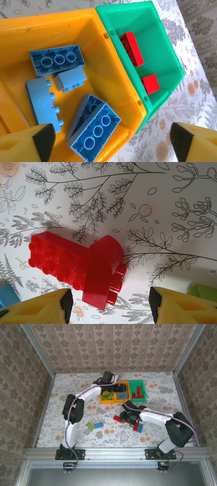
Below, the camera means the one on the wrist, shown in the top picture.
From the fingertips, the distance to the green bin at x=159, y=40 comes to 7.3 inches.
